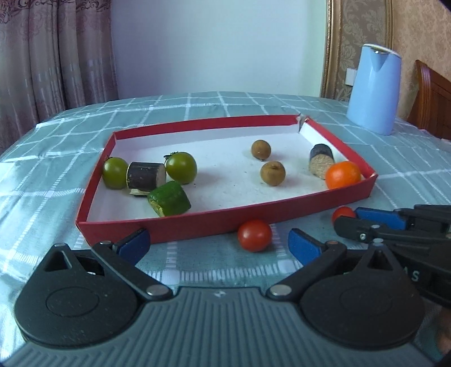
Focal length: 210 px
### Scanning the photo from top to bottom, which of the blue kettle or the orange @ x=343, y=174 would you reach last?
the orange

### Suppose a depth sensor's output is colored so far things are bright and near things are dark. Which of the red cherry tomato @ x=254, y=233 or the blue kettle shows up brighter?
the blue kettle

### If both were the same real size, which would look bigger in the photo: the red cherry tomato @ x=254, y=233 or the blue kettle?
the red cherry tomato

### Using top-left origin pixel coordinates, which of the red cherry tomato @ x=254, y=233 or the blue kettle has the minimum vertical coordinate?
the blue kettle

### Suppose the orange @ x=343, y=174 is centered in the frame; which way should the camera turn to center the red cherry tomato @ x=254, y=233 instead, left or right?
left

### To put the blue kettle on the opposite side of the red cherry tomato @ x=254, y=233 in the camera's view, should it be moved right or left?
left

